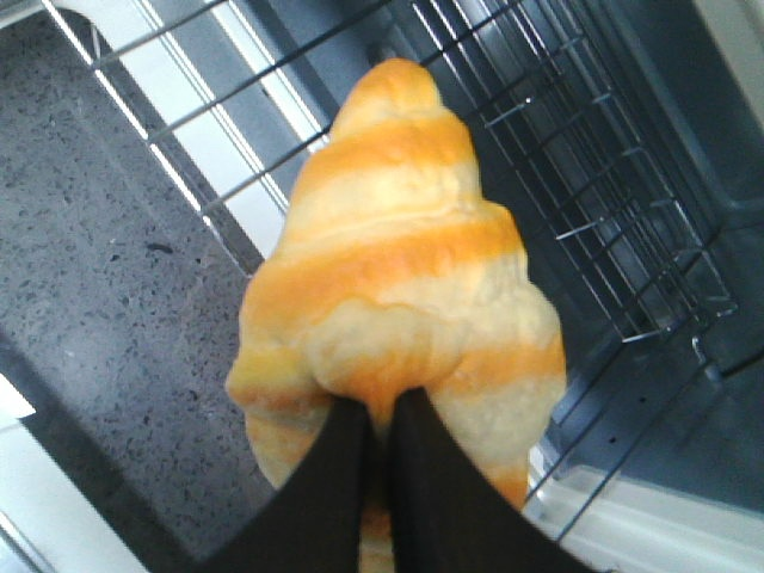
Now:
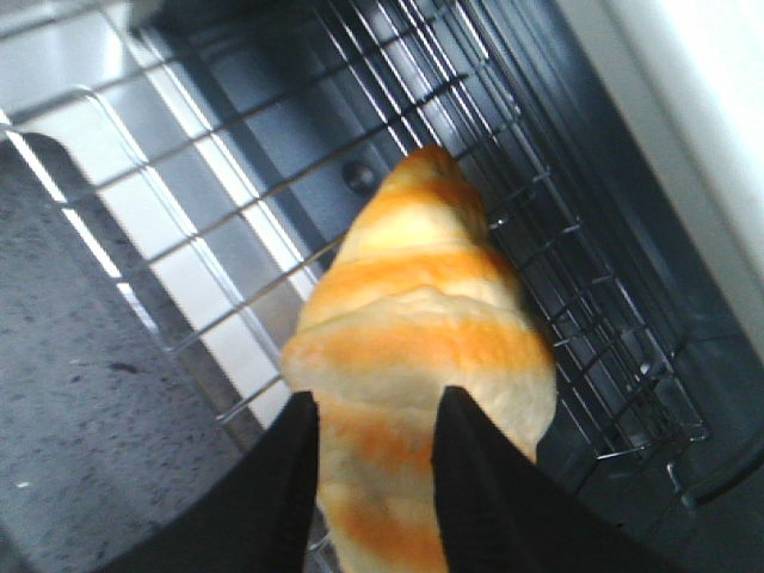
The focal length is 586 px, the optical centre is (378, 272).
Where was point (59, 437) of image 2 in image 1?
[102, 311]
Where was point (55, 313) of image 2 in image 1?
[92, 196]
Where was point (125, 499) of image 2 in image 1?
[170, 369]
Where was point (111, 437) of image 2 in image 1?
[151, 313]
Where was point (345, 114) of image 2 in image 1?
out of view
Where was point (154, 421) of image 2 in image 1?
[192, 300]
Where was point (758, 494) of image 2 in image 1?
out of view
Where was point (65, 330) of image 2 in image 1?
[102, 212]
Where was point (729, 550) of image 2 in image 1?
[751, 416]
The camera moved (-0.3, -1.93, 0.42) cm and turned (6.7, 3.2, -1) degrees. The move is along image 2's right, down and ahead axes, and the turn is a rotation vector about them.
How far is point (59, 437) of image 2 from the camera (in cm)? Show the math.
In image 1: (102, 311)
Lens distortion: small
With the camera's turn undone = (102, 311) rotated by (-6.7, -3.2, 1) degrees = (55, 377)
Disparity in y = 377 - 437 = -60 px
Pixels from centre = 377 - 272 = 105 px
Depth = (focal length * move down - pixels from centre * move ahead) / disparity = (586 * (-1.93) - 105 * 0.42) / (-60) = (-1130.98 - 44.1) / (-60) = -1175.08 / (-60) = 19.6 cm
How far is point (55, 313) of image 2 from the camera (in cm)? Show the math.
In image 1: (92, 196)
Lens distortion: small
With the camera's turn undone = (92, 196) rotated by (-6.7, -3.2, 1) degrees = (54, 258)
Disparity in y = 258 - 313 = -55 px
Pixels from centre = 258 - 272 = -14 px
Depth = (focal length * move down - pixels from centre * move ahead) / disparity = (586 * (-1.93) - (-14) * 0.42) / (-55) = (-1130.98 - (-5.88)) / (-55) = -1125.1 / (-55) = 20.5 cm
